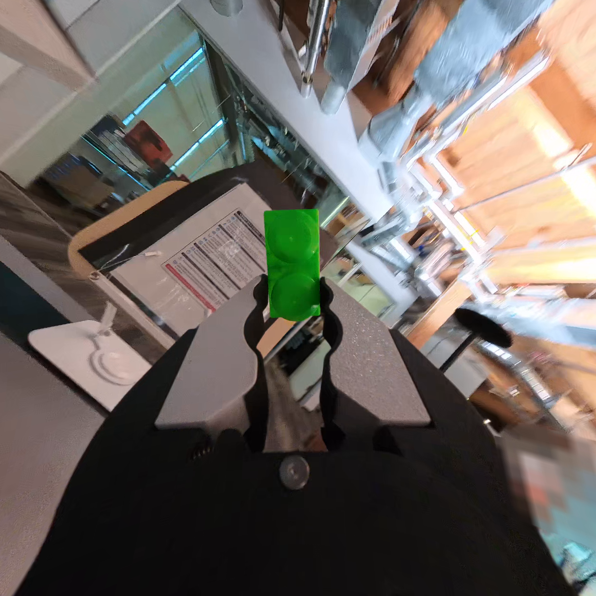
Please tell me the depth of the surface at <495, 281> as seen from the camera. In metres, please. Return JSON.
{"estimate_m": 2.86}
What distance is the bright green two-stud toy brick at <292, 264> from the camera at, in metres? Return JSON.
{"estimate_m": 0.14}
Say which is nearer to the lens: the surface at <208, 254> or the surface at <463, 15>. Return JSON.
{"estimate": "surface at <208, 254>"}
Tell me the distance from the viewpoint to the surface at <401, 34>. In metres, please. Return JSON.
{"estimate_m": 2.20}
